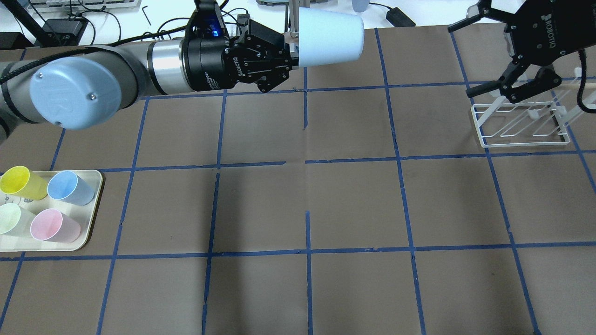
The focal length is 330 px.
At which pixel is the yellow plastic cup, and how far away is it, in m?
(21, 181), 0.853 m
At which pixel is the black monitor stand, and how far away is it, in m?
(8, 40), 1.170 m
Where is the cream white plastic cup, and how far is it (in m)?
(16, 220), 0.782 m
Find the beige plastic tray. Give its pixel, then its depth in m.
(48, 213), 0.794 m
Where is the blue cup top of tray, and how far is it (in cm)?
(64, 185), 84.6 cm
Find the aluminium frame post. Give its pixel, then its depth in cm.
(294, 20), 100.4 cm
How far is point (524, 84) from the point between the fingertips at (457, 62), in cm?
9.2
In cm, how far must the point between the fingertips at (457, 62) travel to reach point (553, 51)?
10.4
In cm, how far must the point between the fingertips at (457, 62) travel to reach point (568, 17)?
11.8
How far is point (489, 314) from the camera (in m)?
0.715
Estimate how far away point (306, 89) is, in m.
0.986
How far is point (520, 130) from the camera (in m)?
0.880
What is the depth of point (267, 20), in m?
1.219
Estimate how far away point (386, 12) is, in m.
1.190
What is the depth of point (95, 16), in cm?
129.1
